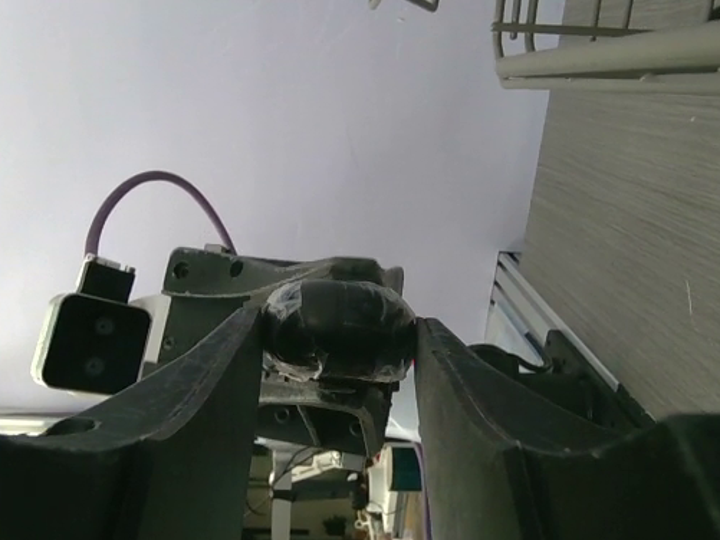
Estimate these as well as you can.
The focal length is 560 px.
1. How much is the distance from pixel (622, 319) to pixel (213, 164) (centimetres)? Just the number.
50
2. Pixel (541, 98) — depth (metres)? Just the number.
0.71
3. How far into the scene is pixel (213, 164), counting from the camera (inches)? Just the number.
28
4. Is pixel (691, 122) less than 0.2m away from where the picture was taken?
no
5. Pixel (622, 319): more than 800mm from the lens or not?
no
